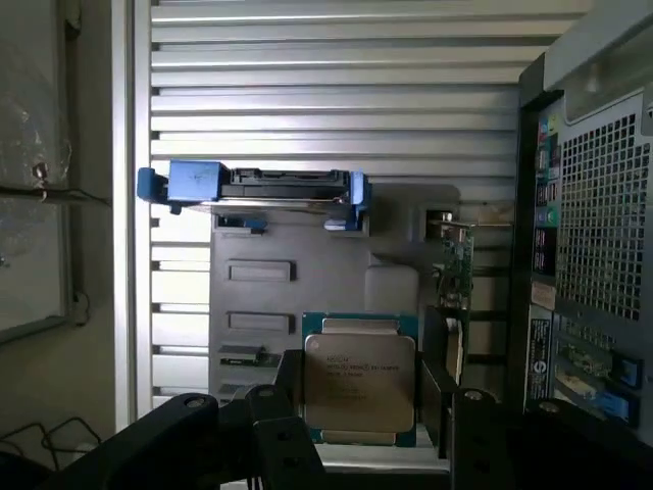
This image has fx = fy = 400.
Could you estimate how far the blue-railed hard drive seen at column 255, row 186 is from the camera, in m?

Around 0.207m.

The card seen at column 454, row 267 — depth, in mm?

292mm or so.

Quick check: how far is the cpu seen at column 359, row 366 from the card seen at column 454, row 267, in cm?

Straight line: 17.6cm.

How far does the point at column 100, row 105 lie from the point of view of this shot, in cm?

About 118.9cm.

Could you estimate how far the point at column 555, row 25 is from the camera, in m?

Around 0.334m.

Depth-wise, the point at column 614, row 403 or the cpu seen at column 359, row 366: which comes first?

The cpu seen at column 359, row 366 sits closer.

